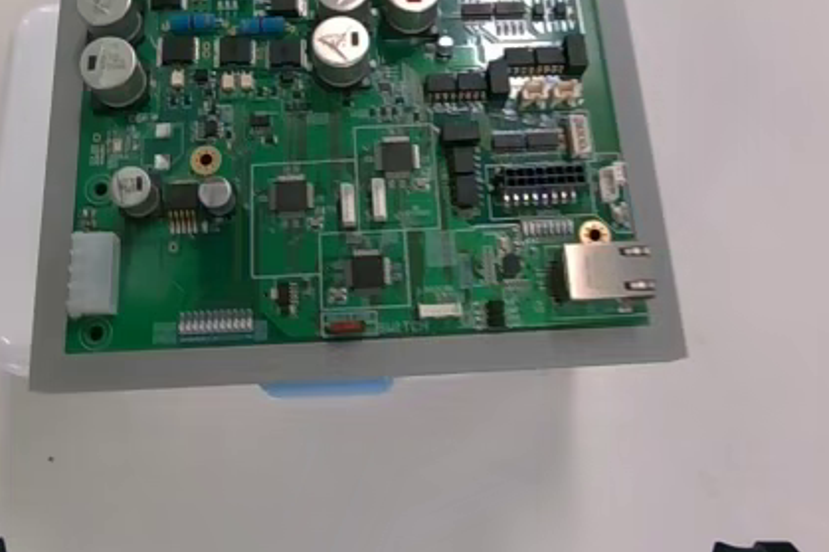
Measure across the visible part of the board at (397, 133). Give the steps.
True span ~ 17.1 cm
Opposite edges: (80, 145), (616, 126)
Span in pixels = sqrt((616 - 80)**2 + (145 - 126)**2) = 536 px
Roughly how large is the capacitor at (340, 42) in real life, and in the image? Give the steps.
True span ~ 2.2 cm
Opposite edges: (340, 16), (340, 86)
Span in pixels = 86 - 16 = 70 px
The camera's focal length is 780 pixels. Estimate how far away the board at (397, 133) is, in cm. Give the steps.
Depth = focal length * true span / span in pixels = 780 * 17.1 / 536 = 24.9 cm
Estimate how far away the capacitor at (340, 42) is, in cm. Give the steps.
Depth = focal length * true span / span in pixels = 780 * 2.2 / 70 = 24.5 cm
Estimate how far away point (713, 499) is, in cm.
34.3
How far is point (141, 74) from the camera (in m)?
0.245
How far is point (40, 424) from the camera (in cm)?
35.8
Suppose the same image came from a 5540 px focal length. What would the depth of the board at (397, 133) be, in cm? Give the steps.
Depth = focal length * true span / span in pixels = 5540 * 17.1 / 536 = 176.7 cm
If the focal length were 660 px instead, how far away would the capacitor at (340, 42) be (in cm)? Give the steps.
Depth = focal length * true span / span in pixels = 660 * 2.2 / 70 = 20.7 cm
